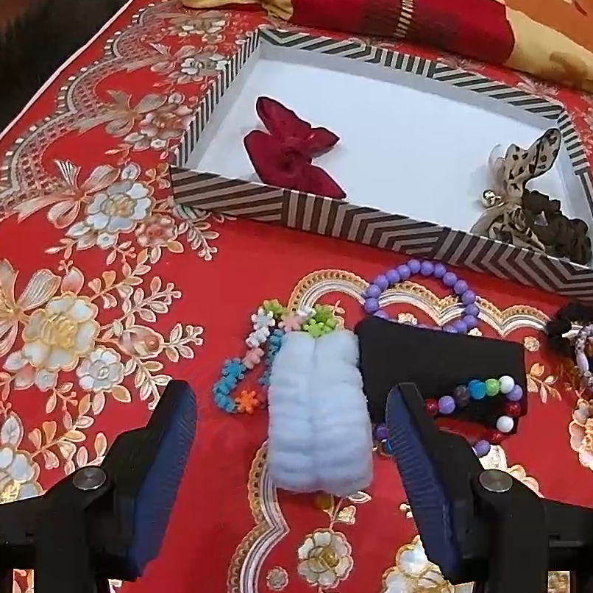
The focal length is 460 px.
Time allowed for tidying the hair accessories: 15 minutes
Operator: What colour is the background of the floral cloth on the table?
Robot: The cloth has a red background.
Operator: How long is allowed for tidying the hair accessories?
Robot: 15 minutes
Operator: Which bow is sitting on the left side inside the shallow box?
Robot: A dark red fabric bow is on the left side inside the box.
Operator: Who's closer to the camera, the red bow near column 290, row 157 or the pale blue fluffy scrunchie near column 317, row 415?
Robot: The pale blue fluffy scrunchie, by the look of it.
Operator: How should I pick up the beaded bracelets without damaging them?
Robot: Lift gently, without stretching them.
